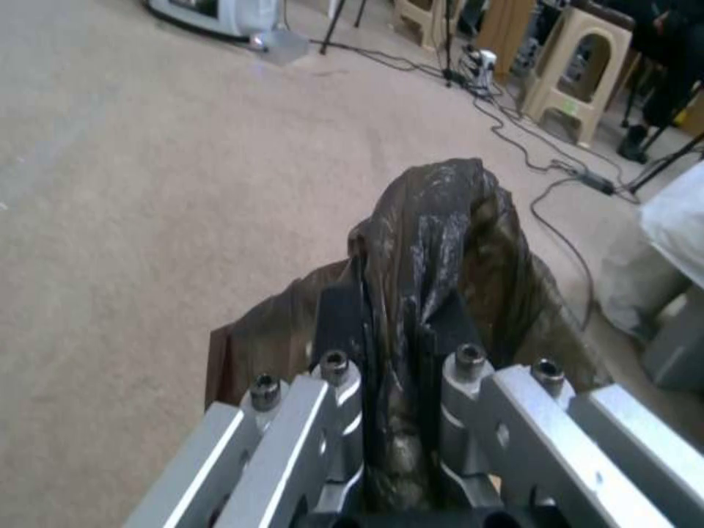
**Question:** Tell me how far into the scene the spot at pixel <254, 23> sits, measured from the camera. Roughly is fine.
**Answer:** Approx. 53in.

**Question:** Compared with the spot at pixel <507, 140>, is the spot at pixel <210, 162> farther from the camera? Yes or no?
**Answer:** No.

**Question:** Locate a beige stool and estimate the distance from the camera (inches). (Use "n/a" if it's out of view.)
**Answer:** <580, 72>, 73in

